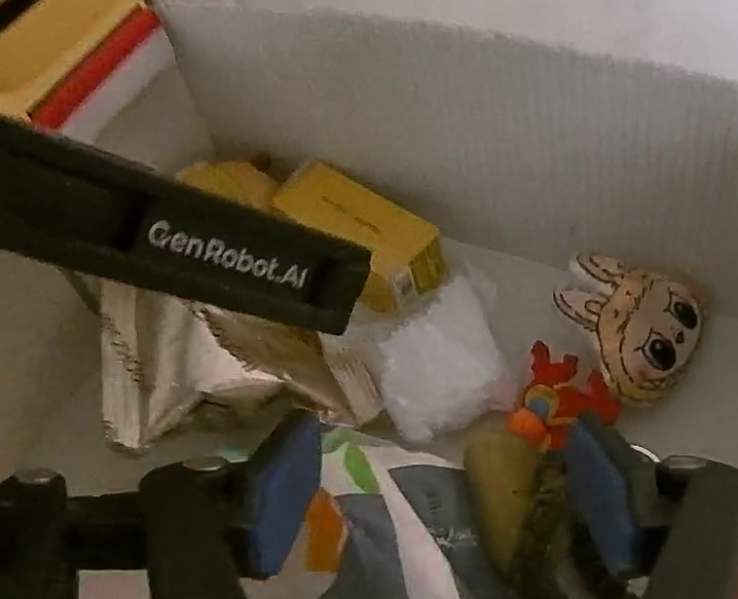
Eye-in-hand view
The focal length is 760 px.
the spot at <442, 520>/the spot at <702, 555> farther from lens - the spot at <442, 520>
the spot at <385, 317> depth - 293 mm
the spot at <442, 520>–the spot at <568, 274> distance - 120 mm
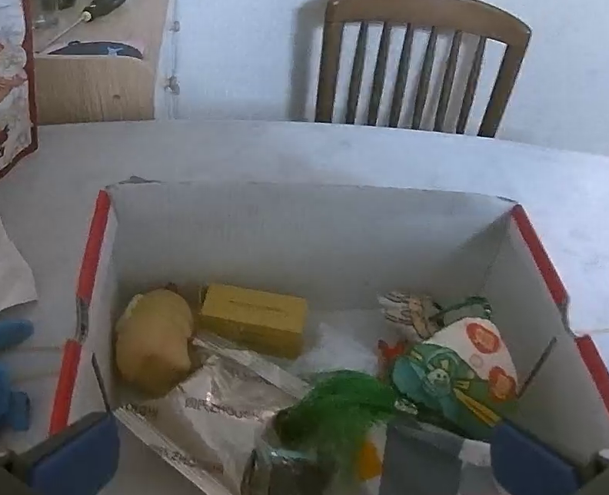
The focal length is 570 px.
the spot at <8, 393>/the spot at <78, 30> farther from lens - the spot at <78, 30>
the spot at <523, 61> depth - 1118 mm
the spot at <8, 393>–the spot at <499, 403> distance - 294 mm
